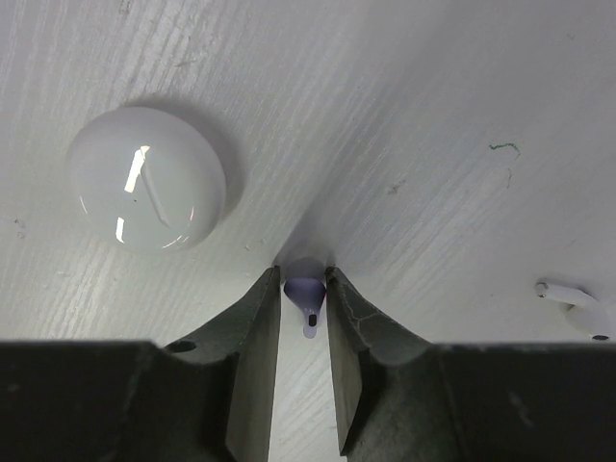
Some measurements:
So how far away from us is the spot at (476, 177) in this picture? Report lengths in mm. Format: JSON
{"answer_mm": 129}
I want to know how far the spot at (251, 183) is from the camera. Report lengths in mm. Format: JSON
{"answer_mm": 131}
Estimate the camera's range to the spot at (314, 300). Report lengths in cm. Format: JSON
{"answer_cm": 14.4}
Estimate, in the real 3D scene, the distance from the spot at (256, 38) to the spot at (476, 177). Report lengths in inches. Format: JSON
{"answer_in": 3.3}
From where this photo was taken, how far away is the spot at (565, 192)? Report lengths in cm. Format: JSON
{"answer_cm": 13.1}
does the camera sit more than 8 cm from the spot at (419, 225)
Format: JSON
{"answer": true}
